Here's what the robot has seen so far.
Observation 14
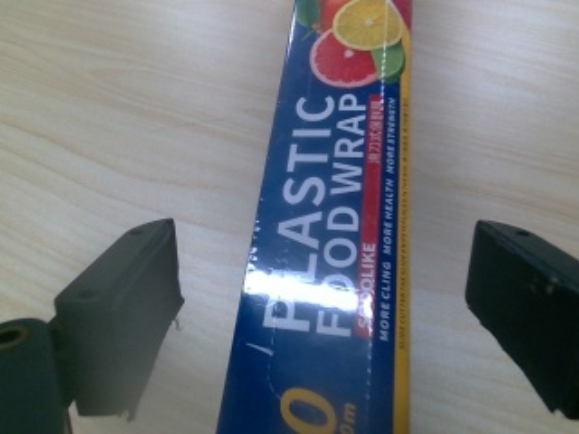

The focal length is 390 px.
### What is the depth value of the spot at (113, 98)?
Roughly 217 mm

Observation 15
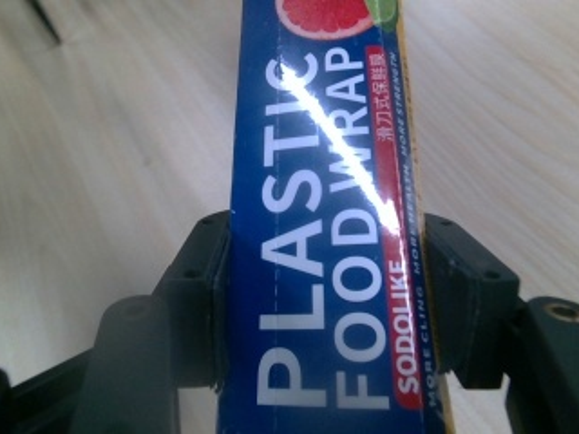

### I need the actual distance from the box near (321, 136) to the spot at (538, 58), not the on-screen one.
Roughly 258 mm

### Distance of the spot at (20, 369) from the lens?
Roughly 208 mm

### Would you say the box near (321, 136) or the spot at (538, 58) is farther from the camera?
The spot at (538, 58)

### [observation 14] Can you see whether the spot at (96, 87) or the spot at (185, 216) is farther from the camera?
The spot at (96, 87)

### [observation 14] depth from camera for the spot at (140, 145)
Roughly 202 mm

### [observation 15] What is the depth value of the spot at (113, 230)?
Roughly 238 mm

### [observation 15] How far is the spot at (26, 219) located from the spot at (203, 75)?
Roughly 152 mm

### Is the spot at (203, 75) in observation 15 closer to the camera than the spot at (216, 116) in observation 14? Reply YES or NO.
NO

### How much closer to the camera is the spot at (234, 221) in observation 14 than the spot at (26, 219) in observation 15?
64 mm

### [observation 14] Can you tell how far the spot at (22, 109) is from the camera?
Roughly 218 mm

